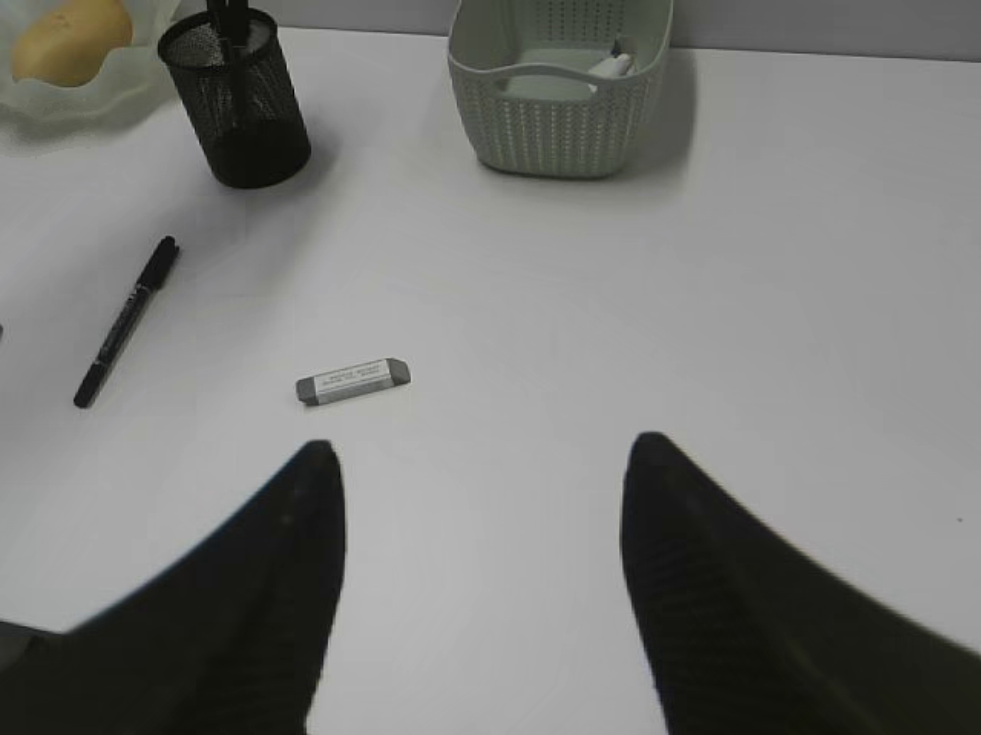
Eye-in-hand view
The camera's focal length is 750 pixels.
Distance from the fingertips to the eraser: 0.320 m.
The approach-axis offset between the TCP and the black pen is 0.347 m.
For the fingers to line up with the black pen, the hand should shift 0.223 m to the left.
